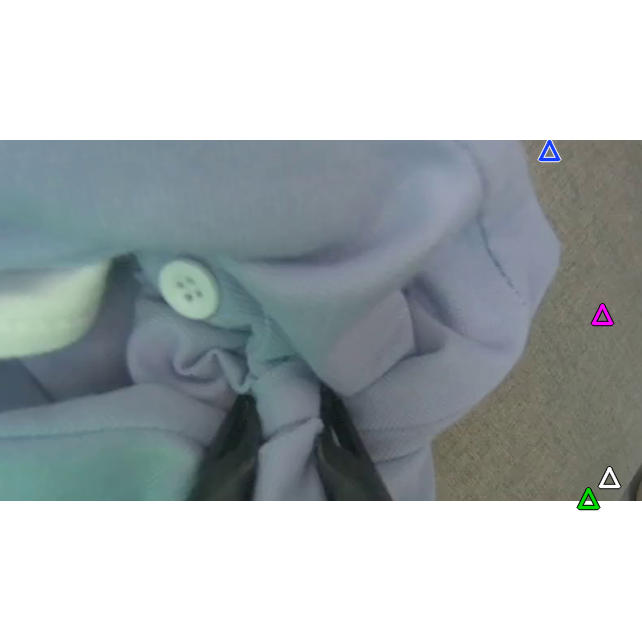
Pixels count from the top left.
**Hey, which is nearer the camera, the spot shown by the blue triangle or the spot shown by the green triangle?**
the spot shown by the green triangle

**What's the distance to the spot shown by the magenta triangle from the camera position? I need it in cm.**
18.5 cm

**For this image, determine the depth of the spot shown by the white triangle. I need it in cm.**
17.4 cm

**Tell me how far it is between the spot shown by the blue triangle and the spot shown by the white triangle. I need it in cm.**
15.3 cm

